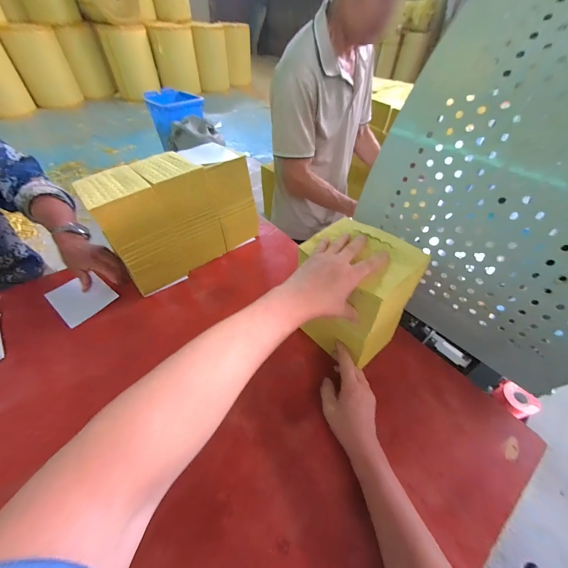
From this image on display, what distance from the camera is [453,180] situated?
42.1 cm

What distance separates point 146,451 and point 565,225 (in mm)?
540

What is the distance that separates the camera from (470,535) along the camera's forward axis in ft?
1.086

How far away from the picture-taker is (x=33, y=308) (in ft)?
1.802

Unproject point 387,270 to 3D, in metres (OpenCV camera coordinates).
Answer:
(0.145, -0.019, 0.358)

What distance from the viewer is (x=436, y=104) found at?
16.33 inches

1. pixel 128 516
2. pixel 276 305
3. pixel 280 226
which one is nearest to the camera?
pixel 128 516

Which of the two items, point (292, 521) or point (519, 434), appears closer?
point (292, 521)

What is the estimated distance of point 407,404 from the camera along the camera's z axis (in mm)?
444

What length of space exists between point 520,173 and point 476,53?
194 mm

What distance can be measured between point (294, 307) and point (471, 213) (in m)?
0.354

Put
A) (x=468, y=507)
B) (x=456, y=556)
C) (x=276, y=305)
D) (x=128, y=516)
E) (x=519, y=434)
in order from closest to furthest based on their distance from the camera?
(x=128, y=516) < (x=276, y=305) < (x=456, y=556) < (x=468, y=507) < (x=519, y=434)

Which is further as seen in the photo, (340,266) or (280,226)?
(280,226)

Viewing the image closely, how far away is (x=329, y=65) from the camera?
26.95 inches

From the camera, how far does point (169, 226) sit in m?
0.555

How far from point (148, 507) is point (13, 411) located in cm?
45.6

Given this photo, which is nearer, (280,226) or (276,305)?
(276,305)

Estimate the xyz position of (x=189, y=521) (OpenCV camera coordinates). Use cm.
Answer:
(-12.6, 31.6, 33.8)

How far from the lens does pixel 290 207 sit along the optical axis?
0.961m

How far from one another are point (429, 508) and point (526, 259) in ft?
1.263

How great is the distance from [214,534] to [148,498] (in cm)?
25.0

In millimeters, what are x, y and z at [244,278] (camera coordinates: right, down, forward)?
(-98, -14, 631)

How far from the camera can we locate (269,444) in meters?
0.398
